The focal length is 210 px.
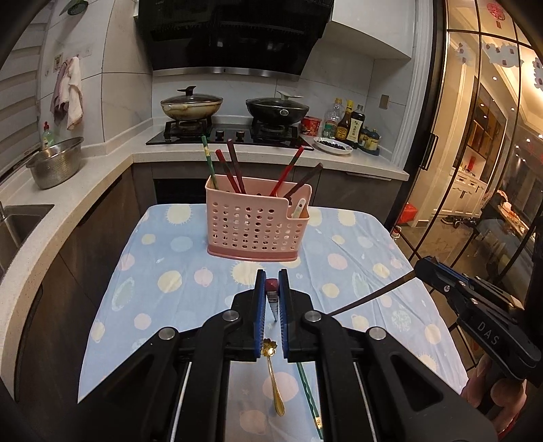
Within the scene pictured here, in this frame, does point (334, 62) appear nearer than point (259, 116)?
No

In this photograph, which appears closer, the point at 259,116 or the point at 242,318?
the point at 242,318

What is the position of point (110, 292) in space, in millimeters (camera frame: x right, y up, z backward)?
(-287, -127, -273)

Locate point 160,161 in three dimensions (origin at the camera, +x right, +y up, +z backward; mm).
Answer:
(-434, 228, -705)

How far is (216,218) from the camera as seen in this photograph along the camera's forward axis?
1.162ft

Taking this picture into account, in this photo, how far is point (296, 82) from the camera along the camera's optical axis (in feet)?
3.61

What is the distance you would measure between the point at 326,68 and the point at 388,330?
140.9 cm

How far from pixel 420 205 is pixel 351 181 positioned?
1.64 m

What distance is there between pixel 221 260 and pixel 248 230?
0.09 meters

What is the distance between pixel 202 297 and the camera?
31.6cm

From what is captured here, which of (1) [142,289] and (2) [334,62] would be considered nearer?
(1) [142,289]

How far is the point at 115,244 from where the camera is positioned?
594 mm

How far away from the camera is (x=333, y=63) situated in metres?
1.03

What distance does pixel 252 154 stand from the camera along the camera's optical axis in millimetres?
764

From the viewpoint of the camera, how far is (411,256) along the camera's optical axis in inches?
39.40

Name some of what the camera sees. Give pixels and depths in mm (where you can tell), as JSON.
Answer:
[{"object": "red chopstick", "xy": [272, 285]}, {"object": "bench", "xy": [163, 272], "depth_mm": 339}]

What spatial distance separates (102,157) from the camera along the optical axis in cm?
61.3

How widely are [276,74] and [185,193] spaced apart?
0.86 meters
